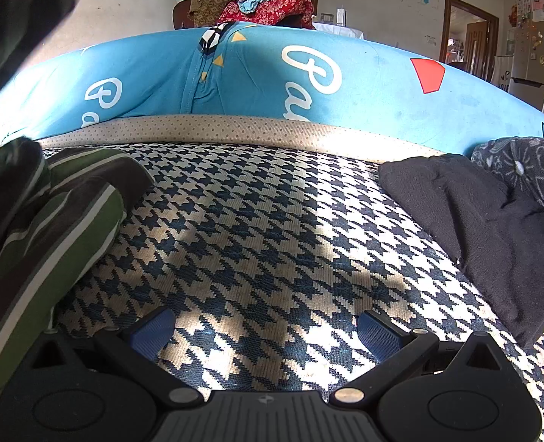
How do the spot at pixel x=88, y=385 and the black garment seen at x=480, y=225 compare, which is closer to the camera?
The spot at pixel x=88, y=385

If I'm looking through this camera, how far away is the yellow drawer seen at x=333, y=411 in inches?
No yellow drawer in this image

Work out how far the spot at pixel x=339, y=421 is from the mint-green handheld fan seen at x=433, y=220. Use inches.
Not in this picture

